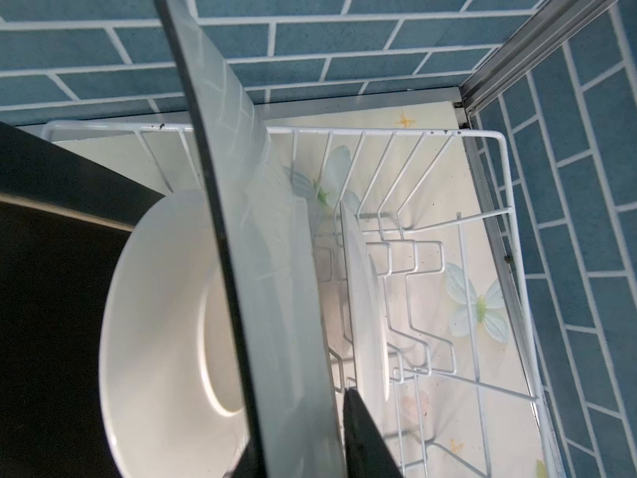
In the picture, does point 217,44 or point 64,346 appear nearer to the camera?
point 64,346

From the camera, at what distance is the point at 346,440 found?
66 millimetres

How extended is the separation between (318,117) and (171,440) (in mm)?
315

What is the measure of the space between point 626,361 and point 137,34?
561 millimetres

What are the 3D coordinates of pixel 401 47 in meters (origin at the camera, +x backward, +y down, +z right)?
(-0.307, -0.196, 0.091)

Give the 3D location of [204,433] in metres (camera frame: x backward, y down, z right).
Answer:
(-0.135, 0.096, -0.060)

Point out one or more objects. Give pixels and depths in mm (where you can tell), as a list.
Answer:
- round white plate [161, 310]: 121 mm
- square matte-black plate [4, 310]: 97 mm
- white wire dish rack [480, 134]

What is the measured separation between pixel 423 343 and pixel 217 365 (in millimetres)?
247

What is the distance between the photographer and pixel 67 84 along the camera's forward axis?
241mm

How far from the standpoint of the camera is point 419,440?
29.5 centimetres

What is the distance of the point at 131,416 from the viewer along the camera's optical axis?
10.3cm

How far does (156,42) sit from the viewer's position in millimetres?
225

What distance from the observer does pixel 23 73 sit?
22.1 cm

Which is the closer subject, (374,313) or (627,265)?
(374,313)

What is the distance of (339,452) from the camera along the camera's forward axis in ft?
0.241

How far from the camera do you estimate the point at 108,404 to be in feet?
0.319

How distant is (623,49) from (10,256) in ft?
1.569

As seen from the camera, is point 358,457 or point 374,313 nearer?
point 358,457
